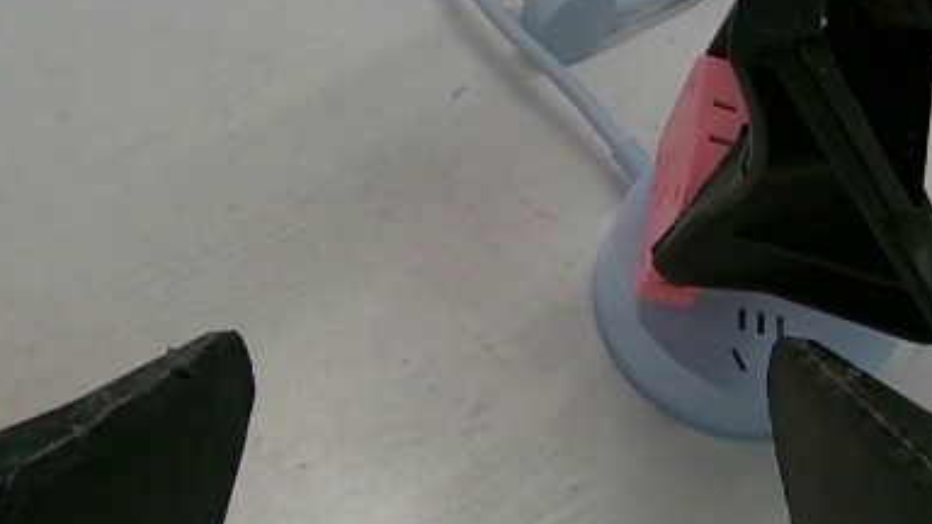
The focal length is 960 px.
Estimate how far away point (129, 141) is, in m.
0.33
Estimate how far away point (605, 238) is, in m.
0.33
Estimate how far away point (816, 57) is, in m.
0.15
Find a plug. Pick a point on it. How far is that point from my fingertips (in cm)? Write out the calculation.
Where the fingertips would meet: pixel (505, 359), depth ≈ 14.9 cm
Plug: pixel (571, 10), depth ≈ 36.3 cm
Forward = object depth - fingertip depth = 36.3 - 14.9 = 21.4 cm
Right of the fingertips ≈ 1.7 cm
Down from the fingertips ≈ -10.8 cm
Straight-line distance = sqrt(forward^2 + right^2 + down^2) = sqrt(21.4^2 + 1.7^2 + (-10.8)^2) = 24.0 cm
